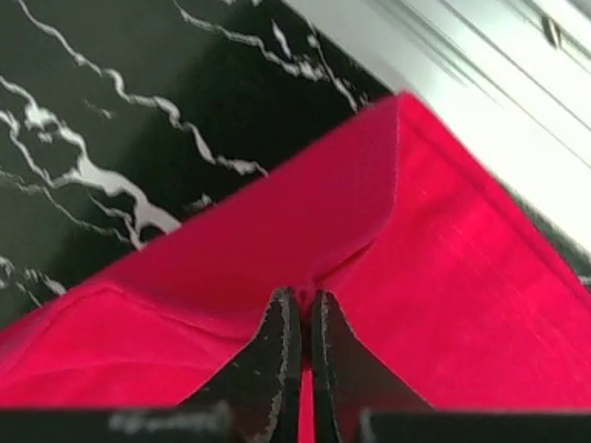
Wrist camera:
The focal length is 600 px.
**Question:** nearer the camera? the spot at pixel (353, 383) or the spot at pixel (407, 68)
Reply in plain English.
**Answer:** In this photo, of the spot at pixel (353, 383) and the spot at pixel (407, 68), the one closer to the camera is the spot at pixel (353, 383).

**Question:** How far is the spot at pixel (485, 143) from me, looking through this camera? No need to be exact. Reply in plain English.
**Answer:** The estimated depth of the spot at pixel (485, 143) from the camera is 22 cm.

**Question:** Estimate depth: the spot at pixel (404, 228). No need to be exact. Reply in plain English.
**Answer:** The distance between the lens and the spot at pixel (404, 228) is 22 cm.

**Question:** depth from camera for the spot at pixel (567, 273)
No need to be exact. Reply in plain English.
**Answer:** The range from the camera to the spot at pixel (567, 273) is 22 cm.

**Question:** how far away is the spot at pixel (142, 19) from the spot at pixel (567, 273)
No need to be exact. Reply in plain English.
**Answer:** Straight-line distance, the spot at pixel (567, 273) to the spot at pixel (142, 19): 19 cm.

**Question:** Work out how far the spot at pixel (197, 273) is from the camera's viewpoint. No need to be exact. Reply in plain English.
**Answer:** The spot at pixel (197, 273) is at a depth of 21 cm.

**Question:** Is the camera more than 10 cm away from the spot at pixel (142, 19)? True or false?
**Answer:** True

